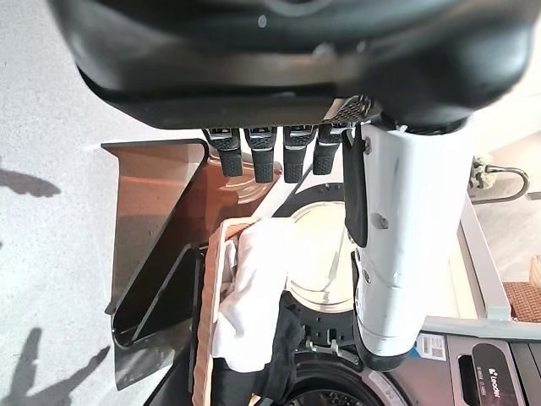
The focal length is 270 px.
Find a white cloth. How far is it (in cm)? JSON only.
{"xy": [245, 330], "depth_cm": 39.1}
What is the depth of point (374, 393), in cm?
49.3
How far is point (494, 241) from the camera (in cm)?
118.9
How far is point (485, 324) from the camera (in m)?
0.501
